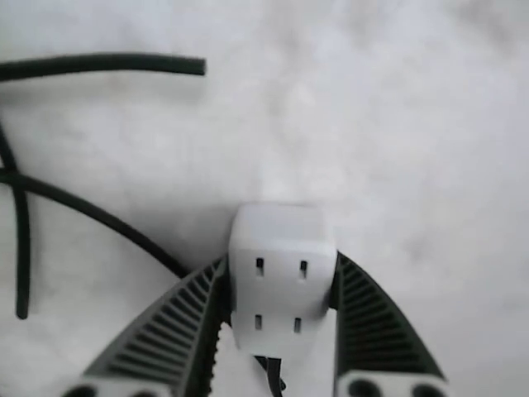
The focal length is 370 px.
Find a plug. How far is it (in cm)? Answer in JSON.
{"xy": [282, 252], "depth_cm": 11.0}
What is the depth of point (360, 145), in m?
0.119
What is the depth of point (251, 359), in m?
0.170
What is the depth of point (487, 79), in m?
0.110
